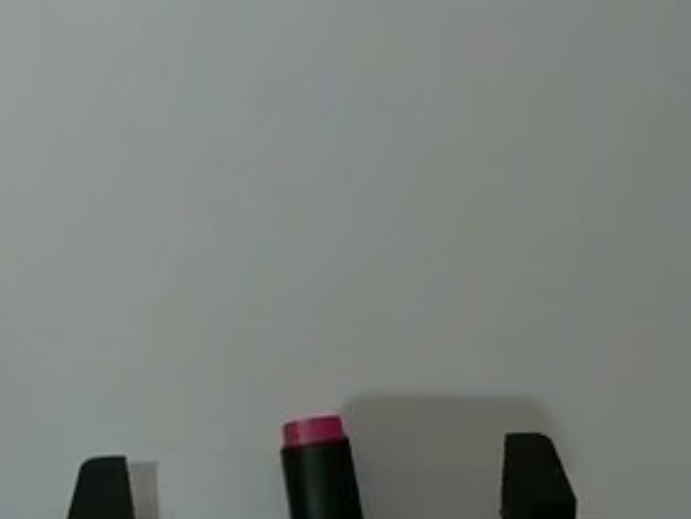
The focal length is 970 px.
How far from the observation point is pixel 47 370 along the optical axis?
0.205m

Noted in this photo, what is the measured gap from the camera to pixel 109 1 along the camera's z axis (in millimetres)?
236

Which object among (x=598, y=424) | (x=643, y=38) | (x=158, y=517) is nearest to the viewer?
(x=158, y=517)

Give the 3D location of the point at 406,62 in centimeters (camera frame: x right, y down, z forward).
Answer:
(1.5, -5.0, 24.3)

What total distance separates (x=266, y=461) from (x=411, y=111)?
91mm

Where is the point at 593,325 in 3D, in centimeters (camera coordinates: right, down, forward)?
(5.7, 1.5, 22.7)

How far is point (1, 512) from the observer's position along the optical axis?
0.640 feet

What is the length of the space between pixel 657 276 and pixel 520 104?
53 millimetres

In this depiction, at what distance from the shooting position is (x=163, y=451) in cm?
20.4

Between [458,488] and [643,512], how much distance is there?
0.134 feet

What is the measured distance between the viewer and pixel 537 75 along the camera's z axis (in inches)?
9.72

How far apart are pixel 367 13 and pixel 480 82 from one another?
3.4 cm

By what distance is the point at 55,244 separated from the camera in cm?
21.3

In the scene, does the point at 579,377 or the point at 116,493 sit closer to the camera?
the point at 116,493

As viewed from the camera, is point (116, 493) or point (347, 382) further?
point (347, 382)

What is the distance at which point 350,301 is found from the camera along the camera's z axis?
0.723ft

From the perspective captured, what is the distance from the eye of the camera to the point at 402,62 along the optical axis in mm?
242

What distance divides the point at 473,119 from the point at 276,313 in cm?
7.0

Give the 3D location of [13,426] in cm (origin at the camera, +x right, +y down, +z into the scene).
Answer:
(-6.9, 3.5, 20.0)

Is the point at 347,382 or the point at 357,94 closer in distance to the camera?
the point at 347,382

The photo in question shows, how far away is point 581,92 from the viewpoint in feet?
0.811

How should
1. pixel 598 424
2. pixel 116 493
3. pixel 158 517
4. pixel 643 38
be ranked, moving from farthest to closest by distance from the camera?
pixel 643 38, pixel 598 424, pixel 158 517, pixel 116 493
